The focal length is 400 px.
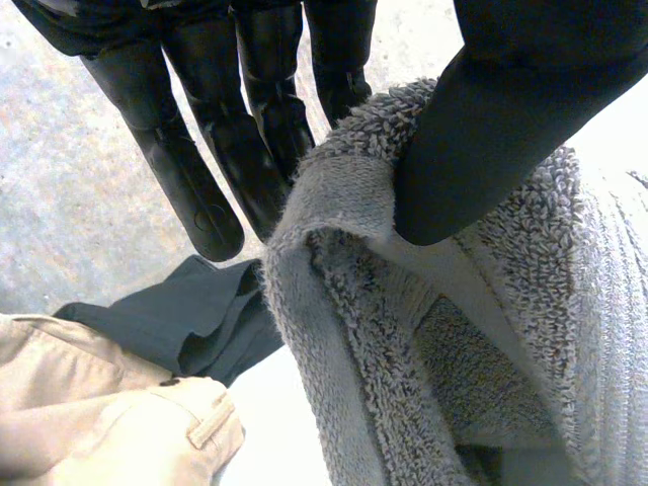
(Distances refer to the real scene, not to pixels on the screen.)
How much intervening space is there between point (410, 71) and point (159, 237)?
0.520m

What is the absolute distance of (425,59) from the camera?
71.2 centimetres

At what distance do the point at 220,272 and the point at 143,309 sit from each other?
98mm

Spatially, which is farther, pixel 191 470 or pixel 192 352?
pixel 192 352

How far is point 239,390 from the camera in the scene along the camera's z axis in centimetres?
44.3

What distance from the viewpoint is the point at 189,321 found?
0.439m

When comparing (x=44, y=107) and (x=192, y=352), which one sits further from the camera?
(x=44, y=107)

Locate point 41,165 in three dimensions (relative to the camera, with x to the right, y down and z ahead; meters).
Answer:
(-0.409, -0.117, 0.567)

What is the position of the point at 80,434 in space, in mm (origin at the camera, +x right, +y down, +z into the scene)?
(-207, 160, 333)

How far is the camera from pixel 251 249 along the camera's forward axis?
687 millimetres

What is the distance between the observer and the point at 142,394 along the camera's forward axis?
0.354 metres

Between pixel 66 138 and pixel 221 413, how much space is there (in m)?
0.475

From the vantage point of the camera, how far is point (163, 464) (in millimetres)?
284

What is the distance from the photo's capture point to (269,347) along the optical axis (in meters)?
0.478

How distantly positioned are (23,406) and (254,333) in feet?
0.734

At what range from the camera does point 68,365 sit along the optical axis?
396mm

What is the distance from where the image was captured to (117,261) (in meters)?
0.628

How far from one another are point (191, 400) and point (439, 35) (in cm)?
71.0

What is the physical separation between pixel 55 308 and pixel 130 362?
0.934 feet

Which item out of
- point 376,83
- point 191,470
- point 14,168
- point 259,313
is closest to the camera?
point 191,470

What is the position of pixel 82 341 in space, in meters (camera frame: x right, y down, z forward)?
(-0.253, 0.100, 0.411)

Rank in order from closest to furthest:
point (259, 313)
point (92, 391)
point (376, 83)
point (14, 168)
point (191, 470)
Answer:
point (191, 470)
point (92, 391)
point (259, 313)
point (14, 168)
point (376, 83)

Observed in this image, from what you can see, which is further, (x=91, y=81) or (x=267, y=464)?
(x=91, y=81)
